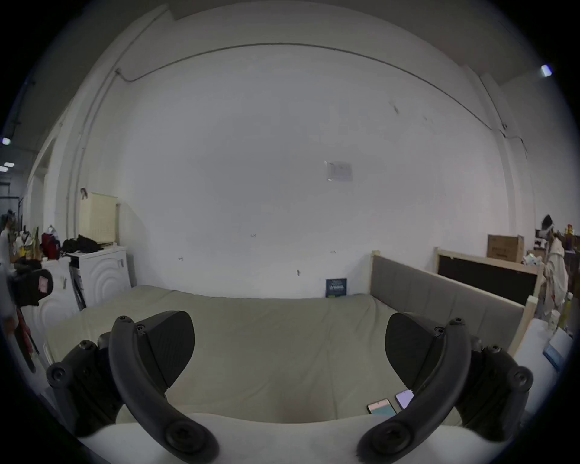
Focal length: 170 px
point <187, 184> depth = 123.8 cm
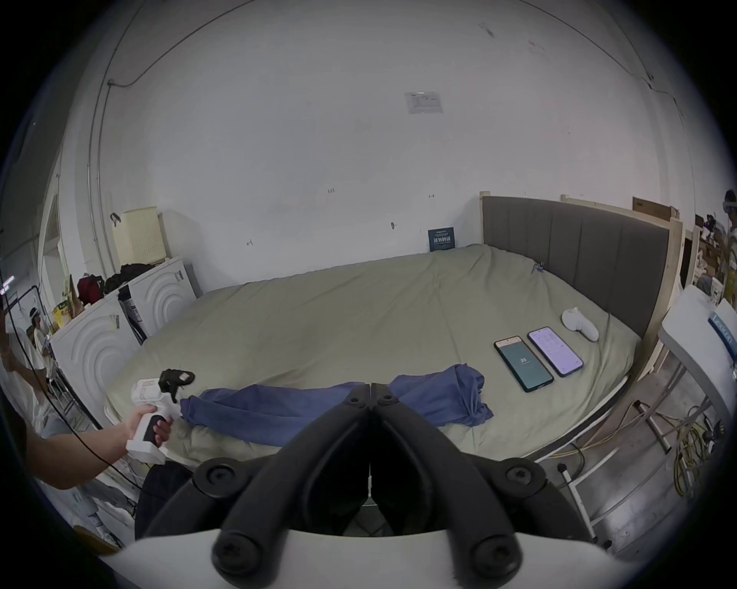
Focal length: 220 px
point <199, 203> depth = 122.3 cm
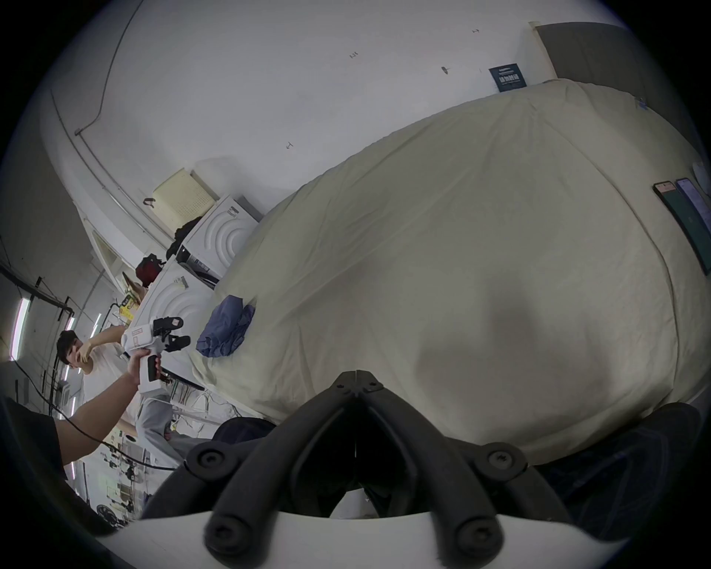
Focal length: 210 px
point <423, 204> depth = 32.9 cm
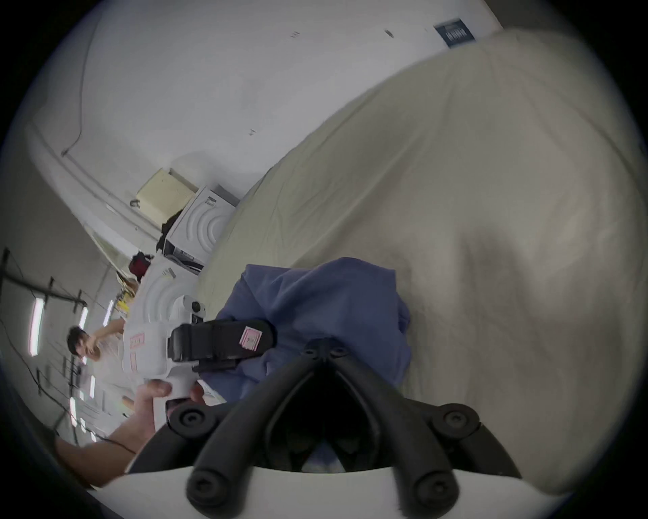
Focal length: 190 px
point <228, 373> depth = 14.8 cm
